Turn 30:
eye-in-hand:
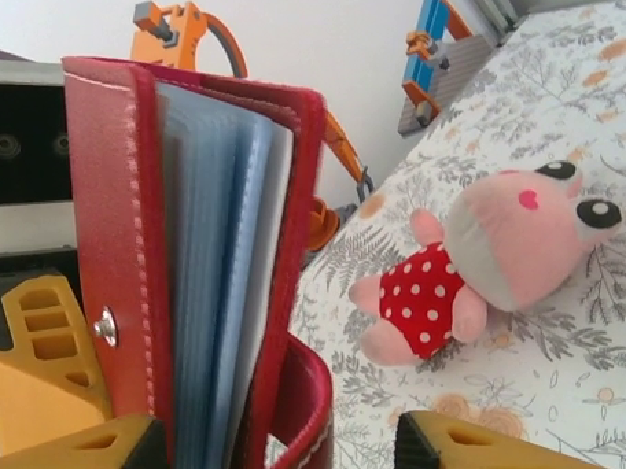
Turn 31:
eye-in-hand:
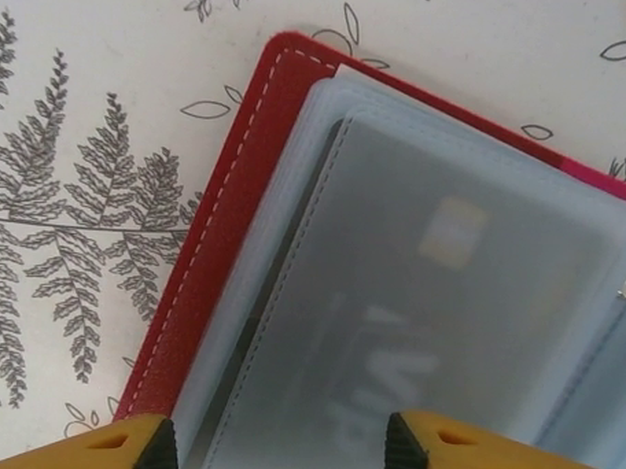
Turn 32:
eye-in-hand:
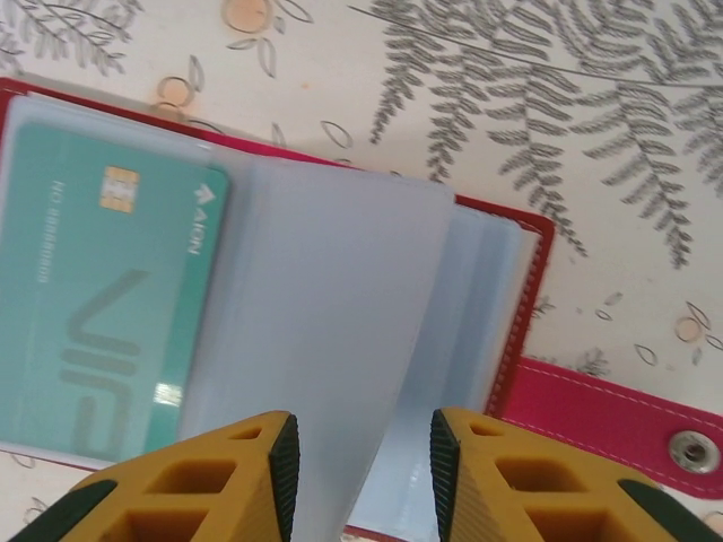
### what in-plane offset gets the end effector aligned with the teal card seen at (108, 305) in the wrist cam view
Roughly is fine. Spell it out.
left seven centimetres / up one centimetre

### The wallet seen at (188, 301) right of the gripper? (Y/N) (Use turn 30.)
N

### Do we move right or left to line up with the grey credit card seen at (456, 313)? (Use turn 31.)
right

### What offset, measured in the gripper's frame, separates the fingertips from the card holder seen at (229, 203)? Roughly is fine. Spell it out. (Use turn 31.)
left one centimetre / up three centimetres / forward three centimetres

